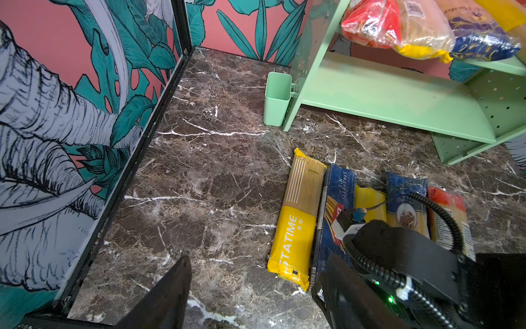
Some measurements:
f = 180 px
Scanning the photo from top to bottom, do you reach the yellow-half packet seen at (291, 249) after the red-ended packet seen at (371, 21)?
Yes
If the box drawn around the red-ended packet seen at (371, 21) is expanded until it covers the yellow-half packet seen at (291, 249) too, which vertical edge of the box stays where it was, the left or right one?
Right
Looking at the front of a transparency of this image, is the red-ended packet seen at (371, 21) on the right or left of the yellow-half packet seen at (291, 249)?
Right
